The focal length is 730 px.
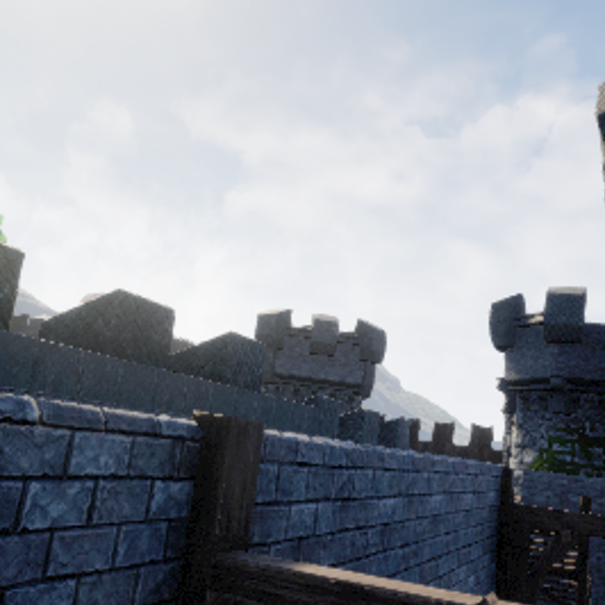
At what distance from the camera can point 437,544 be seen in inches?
332

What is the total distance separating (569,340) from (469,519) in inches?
702

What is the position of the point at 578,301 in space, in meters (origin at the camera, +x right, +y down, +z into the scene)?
(10.17, -0.03, 26.14)

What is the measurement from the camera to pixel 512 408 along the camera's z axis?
29006 mm

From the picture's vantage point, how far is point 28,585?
2.69m

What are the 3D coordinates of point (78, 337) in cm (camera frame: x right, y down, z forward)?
(-294, 47, 982)

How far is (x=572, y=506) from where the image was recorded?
21102mm

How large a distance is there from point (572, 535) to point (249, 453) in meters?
9.79

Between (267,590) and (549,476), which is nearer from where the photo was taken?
(267,590)

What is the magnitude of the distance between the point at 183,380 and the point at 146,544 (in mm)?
6773

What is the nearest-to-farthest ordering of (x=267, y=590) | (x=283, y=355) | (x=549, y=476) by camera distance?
(x=267, y=590), (x=549, y=476), (x=283, y=355)

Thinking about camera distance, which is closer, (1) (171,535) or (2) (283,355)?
(1) (171,535)

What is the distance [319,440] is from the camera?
206 inches

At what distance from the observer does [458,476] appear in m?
9.31

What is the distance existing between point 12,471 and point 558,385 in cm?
2588

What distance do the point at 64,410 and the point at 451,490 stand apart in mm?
7010

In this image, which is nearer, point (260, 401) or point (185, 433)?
point (185, 433)

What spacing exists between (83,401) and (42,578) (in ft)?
18.8

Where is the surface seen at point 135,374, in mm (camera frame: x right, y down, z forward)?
(-2031, 885, 9080)

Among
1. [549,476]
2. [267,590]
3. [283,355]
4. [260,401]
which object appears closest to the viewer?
[267,590]

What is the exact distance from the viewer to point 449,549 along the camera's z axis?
8.99m

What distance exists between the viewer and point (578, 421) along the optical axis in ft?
85.9

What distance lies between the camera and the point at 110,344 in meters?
9.62
